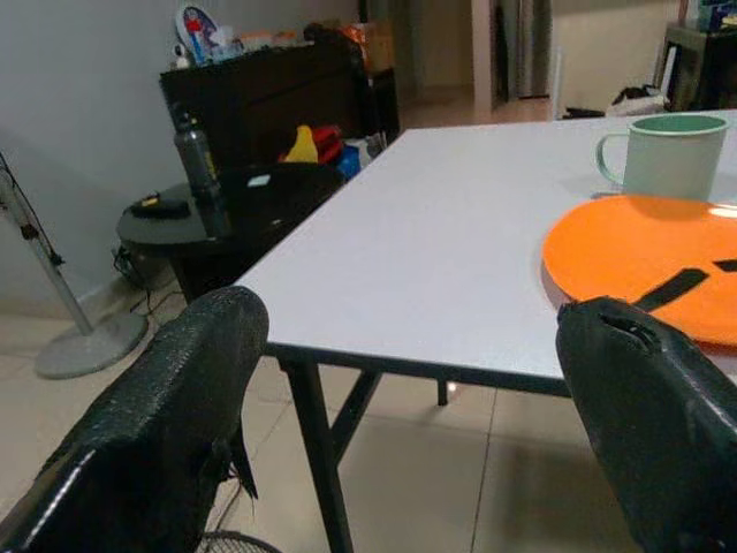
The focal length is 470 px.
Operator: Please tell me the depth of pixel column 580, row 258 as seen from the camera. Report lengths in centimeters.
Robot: Close to 40.2 cm.
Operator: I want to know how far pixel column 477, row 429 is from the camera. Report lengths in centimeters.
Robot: It's 107.9 cm away.
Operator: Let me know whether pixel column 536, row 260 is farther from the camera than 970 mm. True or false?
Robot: false
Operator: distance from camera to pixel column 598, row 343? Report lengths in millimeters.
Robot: Roughly 84 mm from the viewpoint.
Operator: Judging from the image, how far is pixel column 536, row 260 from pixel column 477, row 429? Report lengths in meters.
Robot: That's roughly 0.756 m.
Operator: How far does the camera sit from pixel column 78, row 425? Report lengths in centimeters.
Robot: Estimated at 6.0 cm.
